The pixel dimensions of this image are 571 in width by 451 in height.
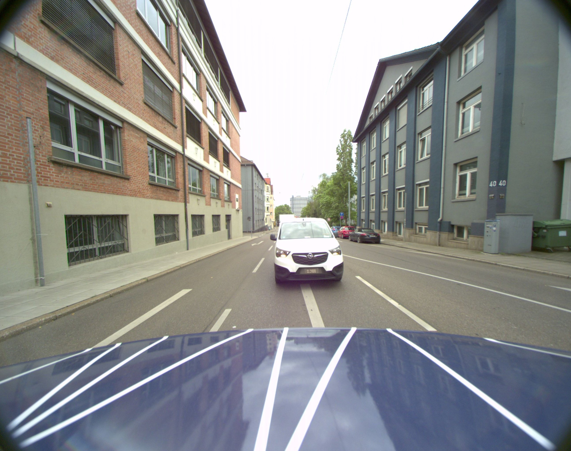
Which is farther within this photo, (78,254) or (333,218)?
(333,218)

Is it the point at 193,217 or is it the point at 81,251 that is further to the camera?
the point at 193,217

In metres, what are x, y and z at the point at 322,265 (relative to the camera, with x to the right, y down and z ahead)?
(0.82, 0.85, 4.59)

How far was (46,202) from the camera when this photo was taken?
5410 mm

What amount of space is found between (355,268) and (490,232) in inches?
300

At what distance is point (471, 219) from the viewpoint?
37.3 feet

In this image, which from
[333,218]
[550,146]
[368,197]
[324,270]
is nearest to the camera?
[324,270]

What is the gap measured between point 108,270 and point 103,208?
220cm

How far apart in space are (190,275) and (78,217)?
12.4ft

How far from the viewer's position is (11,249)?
15.5ft

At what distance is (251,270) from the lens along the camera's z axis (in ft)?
25.6

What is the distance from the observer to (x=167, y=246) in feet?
35.6

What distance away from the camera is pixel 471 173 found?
11639 millimetres

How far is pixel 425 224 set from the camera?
51.0 feet

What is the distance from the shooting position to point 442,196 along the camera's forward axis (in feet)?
43.9

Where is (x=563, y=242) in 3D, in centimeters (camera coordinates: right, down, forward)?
(1213, 65, 879)

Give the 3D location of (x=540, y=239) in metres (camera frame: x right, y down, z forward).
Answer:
(11.52, 0.55, 9.11)

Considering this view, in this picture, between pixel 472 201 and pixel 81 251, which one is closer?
pixel 81 251

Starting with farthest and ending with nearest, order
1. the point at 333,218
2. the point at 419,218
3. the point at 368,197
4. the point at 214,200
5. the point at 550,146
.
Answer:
the point at 333,218
the point at 368,197
the point at 214,200
the point at 419,218
the point at 550,146

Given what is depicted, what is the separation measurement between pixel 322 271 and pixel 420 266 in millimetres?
5863

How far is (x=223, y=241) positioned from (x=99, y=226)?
13146mm

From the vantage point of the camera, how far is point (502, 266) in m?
7.96

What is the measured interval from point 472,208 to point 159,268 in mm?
16204
